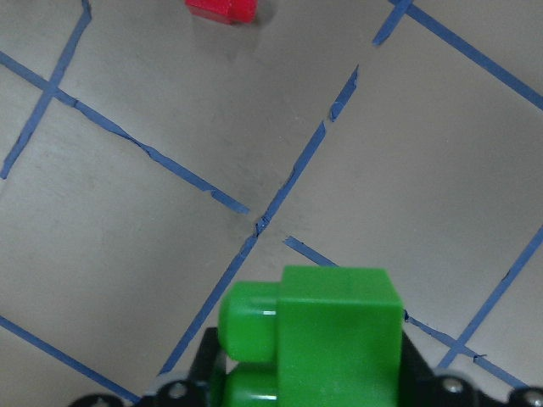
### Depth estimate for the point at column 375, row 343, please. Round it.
Roughly 0.12m.

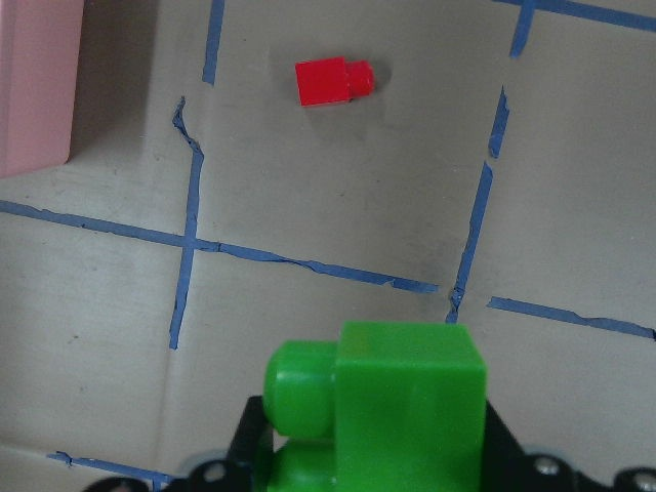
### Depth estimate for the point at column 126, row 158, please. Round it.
Roughly 0.40m.

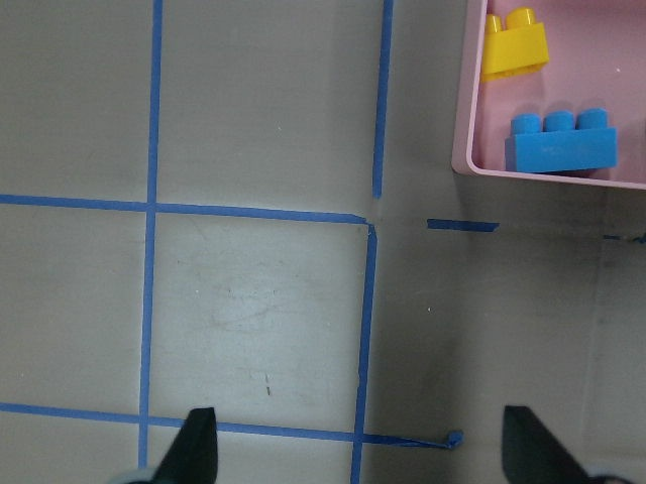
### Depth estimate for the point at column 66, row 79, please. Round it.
Roughly 0.50m.

